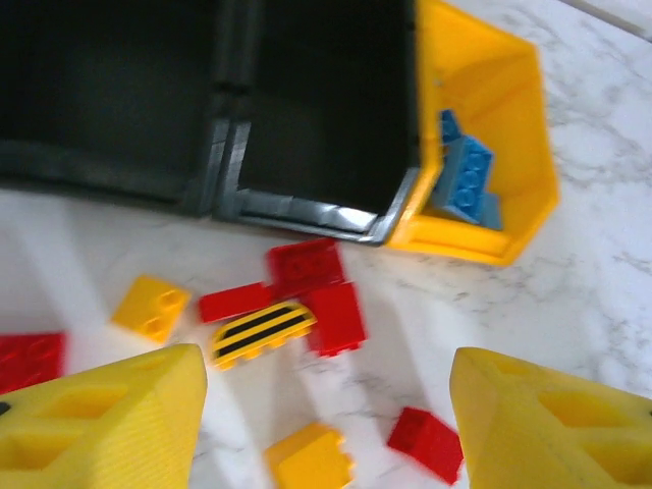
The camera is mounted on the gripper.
To slide the blue lego at (458, 194) toward the centre of the photo, which side of it should I push, right or left? Answer: right
For 'the gripper does not have the blue lego at (458, 194) on its ___ side' to be accurate in the camera view, which word goes in the blank, right or left? Answer: left
